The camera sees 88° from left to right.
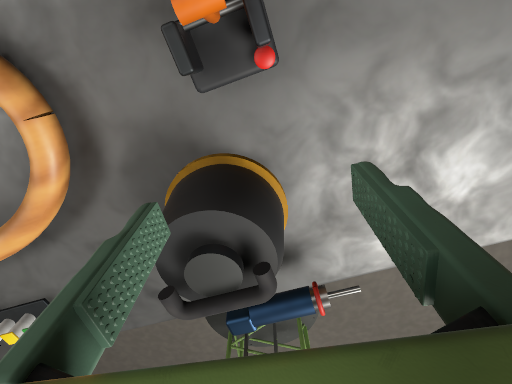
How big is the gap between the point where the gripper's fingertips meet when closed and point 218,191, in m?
0.10

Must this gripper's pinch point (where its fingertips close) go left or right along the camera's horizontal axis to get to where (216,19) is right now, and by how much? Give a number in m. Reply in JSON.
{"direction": "left", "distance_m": 0.028}

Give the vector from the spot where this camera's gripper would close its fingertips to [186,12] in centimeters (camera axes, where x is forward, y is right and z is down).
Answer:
(0.5, -3.9, -10.7)

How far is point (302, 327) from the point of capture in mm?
1073

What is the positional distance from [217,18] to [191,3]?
0.165 ft

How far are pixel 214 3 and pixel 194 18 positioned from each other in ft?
0.05

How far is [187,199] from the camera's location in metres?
0.24

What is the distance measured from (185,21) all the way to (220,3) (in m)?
0.02

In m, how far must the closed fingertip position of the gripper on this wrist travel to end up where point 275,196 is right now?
0.15

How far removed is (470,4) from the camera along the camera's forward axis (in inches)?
9.44

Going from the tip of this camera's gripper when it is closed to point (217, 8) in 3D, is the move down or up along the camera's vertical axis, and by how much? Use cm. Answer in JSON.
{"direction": "up", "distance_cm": 11.1}

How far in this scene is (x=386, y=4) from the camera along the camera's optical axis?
9.47 inches

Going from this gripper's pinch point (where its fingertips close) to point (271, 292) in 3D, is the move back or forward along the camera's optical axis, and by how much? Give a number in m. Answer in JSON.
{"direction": "forward", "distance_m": 0.081}

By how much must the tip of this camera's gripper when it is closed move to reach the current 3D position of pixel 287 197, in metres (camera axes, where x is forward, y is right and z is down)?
(0.184, 0.040, 0.002)

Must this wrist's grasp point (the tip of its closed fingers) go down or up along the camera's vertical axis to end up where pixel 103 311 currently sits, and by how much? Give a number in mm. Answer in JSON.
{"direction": "down", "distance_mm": 37}

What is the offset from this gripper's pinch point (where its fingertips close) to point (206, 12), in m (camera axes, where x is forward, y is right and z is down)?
(0.008, -0.028, -0.109)

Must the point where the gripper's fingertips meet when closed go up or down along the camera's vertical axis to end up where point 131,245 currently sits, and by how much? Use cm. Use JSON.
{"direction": "down", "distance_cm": 1.8}

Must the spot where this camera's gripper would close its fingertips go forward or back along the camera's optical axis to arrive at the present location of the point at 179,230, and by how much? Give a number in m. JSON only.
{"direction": "forward", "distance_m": 0.089}

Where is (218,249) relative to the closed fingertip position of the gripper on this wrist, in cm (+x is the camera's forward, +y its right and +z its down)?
(8.4, -3.2, 4.5)

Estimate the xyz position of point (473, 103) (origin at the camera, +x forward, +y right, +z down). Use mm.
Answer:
(278, 226, -92)
